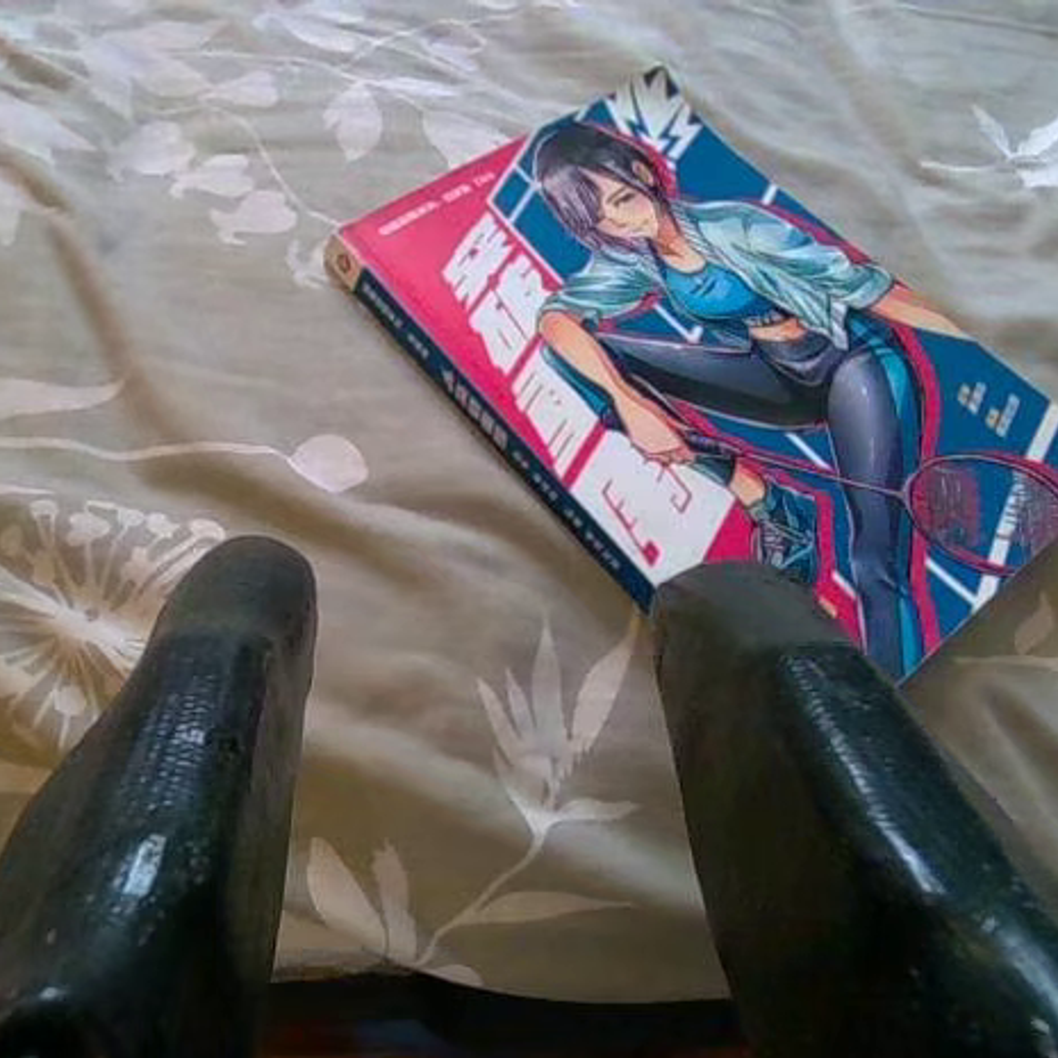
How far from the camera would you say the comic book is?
27.0 cm
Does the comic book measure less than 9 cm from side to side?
Nope
